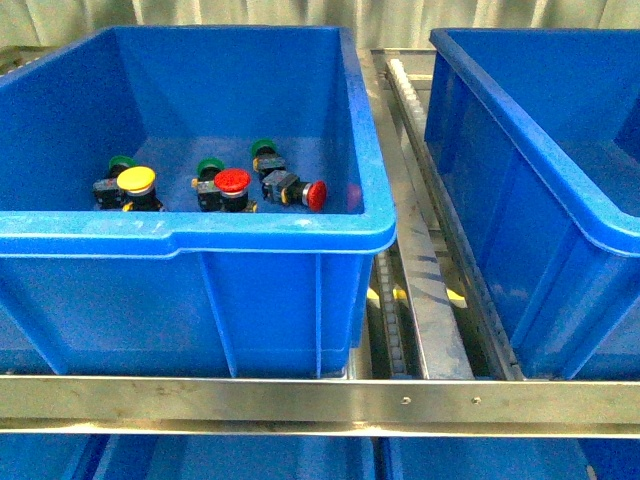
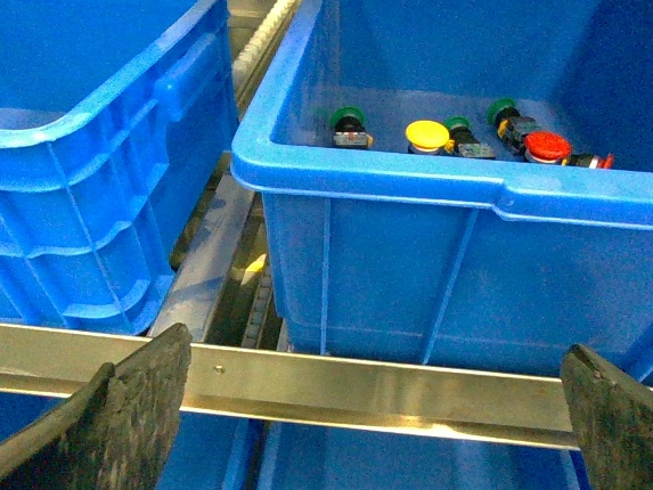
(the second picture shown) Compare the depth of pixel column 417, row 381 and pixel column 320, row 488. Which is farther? pixel column 320, row 488
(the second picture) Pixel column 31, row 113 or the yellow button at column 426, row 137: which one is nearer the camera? the yellow button at column 426, row 137
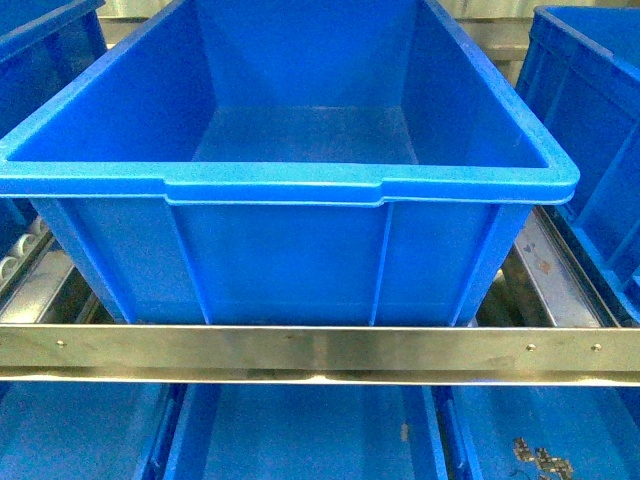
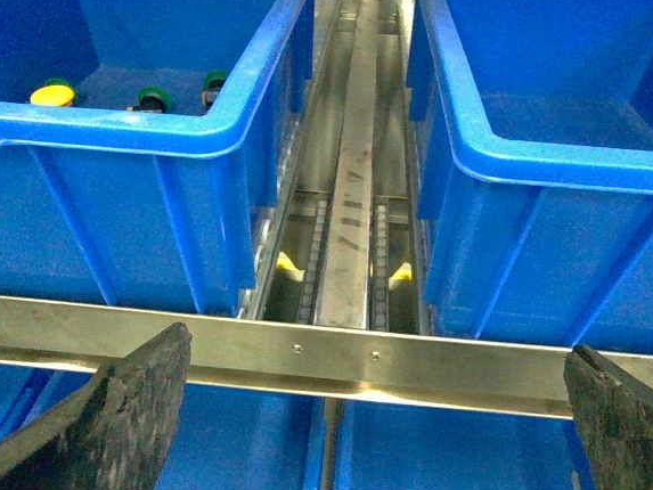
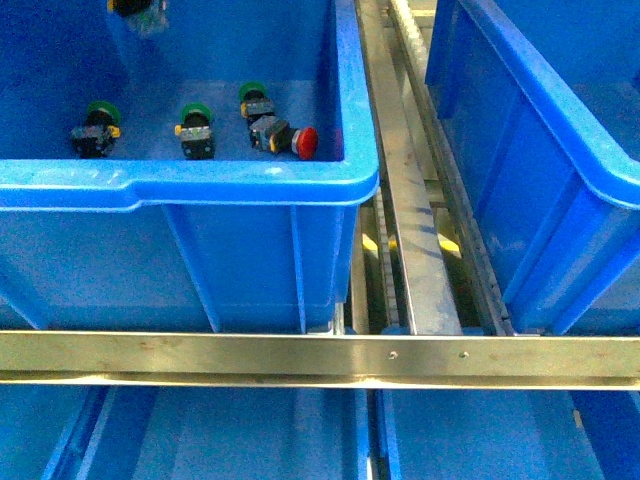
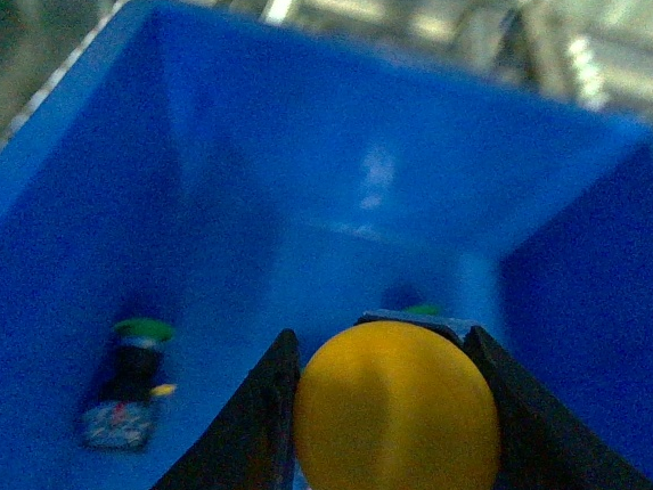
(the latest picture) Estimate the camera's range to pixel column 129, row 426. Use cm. 26.7 centimeters
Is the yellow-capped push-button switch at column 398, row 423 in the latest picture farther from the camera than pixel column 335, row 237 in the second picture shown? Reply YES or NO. NO
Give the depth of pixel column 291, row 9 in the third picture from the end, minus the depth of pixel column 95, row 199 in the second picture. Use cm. 11.2 centimeters
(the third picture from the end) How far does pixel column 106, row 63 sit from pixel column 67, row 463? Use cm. 69.6 centimeters
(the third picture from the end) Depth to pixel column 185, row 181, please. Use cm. 24.1 centimeters
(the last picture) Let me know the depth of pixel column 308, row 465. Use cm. 8.0 centimeters
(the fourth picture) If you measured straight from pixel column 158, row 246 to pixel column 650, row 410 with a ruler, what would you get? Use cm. 26.0 centimeters
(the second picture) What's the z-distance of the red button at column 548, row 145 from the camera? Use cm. 42.1 centimeters
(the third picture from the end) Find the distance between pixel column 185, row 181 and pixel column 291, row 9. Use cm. 19.7 centimeters
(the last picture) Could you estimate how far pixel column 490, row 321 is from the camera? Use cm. 40.3 centimeters
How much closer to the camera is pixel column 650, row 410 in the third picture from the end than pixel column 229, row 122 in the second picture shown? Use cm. 39.9 centimeters
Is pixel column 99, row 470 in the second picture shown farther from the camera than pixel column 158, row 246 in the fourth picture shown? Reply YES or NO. NO
